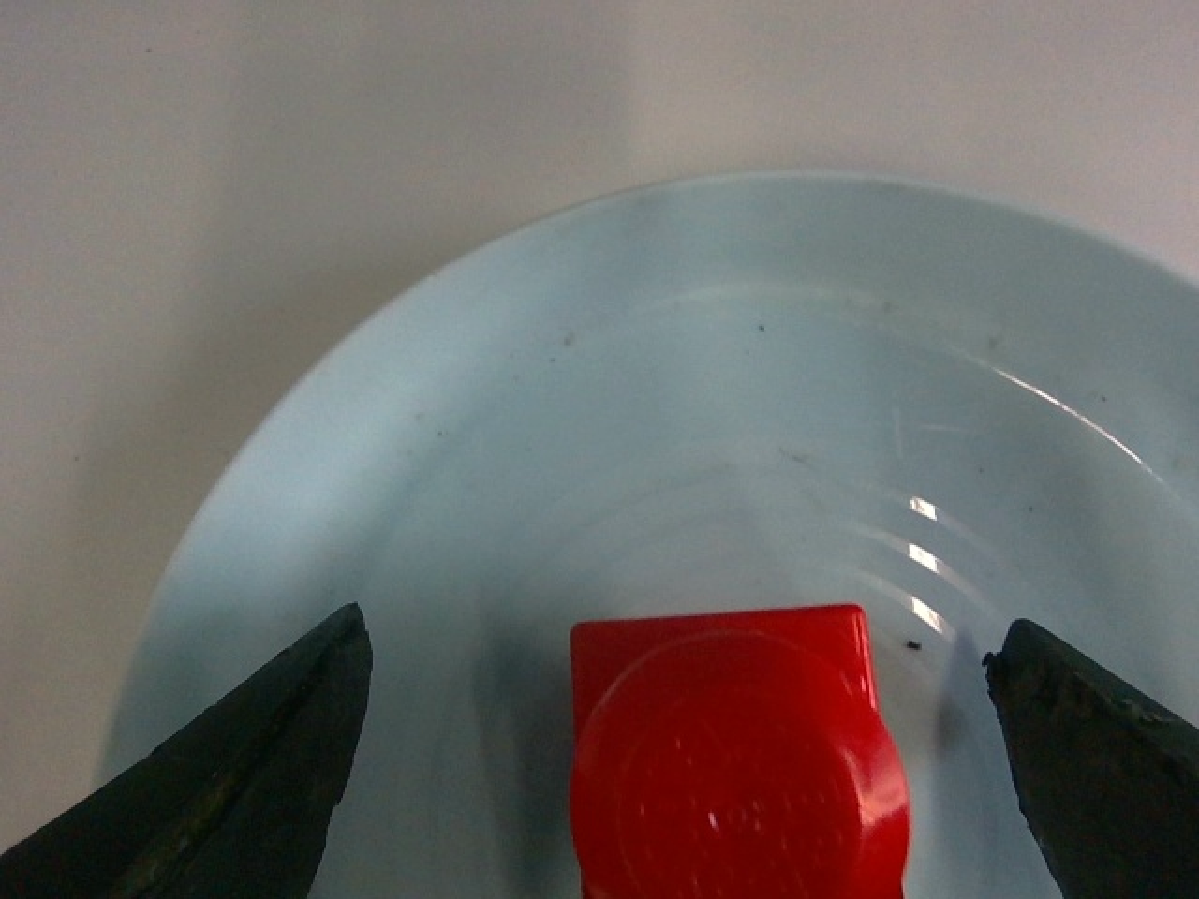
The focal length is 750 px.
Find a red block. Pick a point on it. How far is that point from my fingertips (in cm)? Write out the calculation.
Where the fingertips would meet: at (681, 634), depth ≈ 10.1 cm
Red block: at (735, 757), depth ≈ 6.8 cm
Ahead = object depth - fingertip depth = 6.8 - 10.1 = -3.3 cm
Right of the fingertips ≈ 0.2 cm
Down from the fingertips ≈ 0.4 cm
Straight-line distance = sqrt(ahead^2 + right^2 + down^2) = sqrt((-3.3)^2 + 0.2^2 + 0.4^2) = 3.3 cm
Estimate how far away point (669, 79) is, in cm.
13.9
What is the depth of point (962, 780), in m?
0.106
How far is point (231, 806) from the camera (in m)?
0.069
